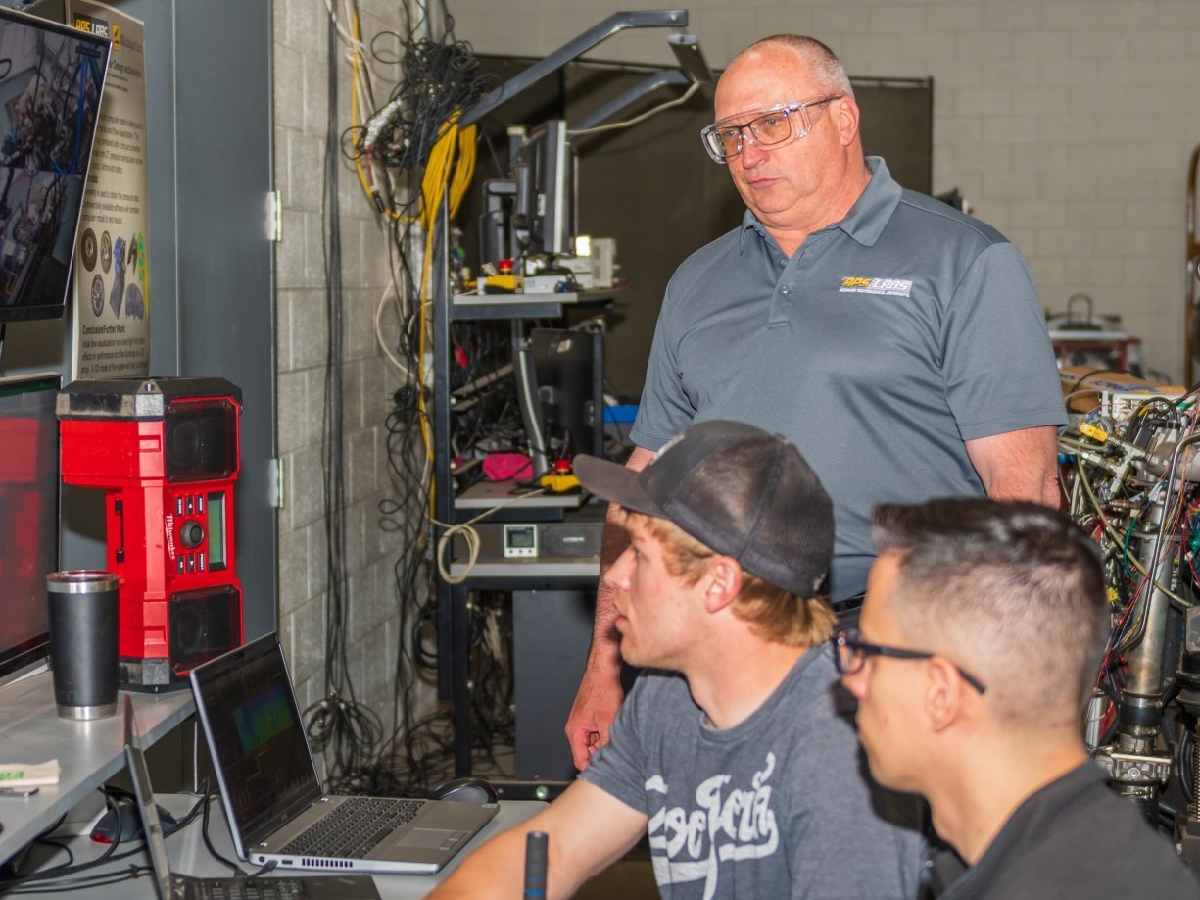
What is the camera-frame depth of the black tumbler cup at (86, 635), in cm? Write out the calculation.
Edge pixels: (82, 570), (82, 719)
Physical size across the view ≈ 20.2 cm
Apparent size = 719 − 570 = 149 px
Focal length ≈ 1820 px
Depth = focal length × physical size ÷ apparent size = 1820 × 20.2 ÷ 149 = 246.7 cm
